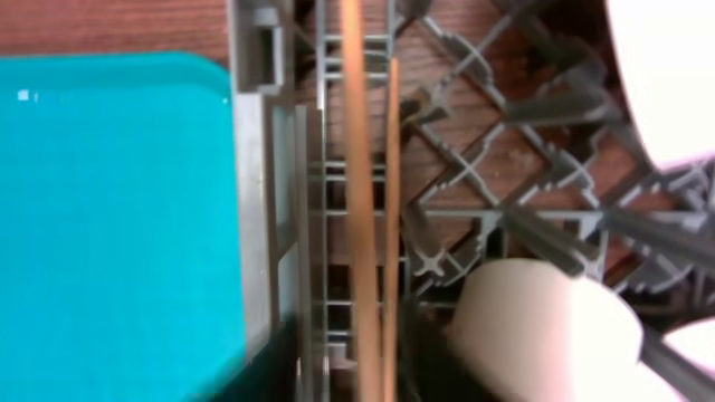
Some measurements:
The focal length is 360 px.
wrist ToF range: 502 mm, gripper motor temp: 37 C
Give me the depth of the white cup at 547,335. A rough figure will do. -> 13 cm
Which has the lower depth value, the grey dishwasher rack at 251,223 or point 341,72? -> the grey dishwasher rack at 251,223
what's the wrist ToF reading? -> 502 mm
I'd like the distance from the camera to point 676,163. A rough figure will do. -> 11 cm
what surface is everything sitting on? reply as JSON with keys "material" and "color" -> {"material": "wood or wood-look", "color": "reddish brown"}
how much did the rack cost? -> can't tell from a photo
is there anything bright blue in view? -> yes, there is
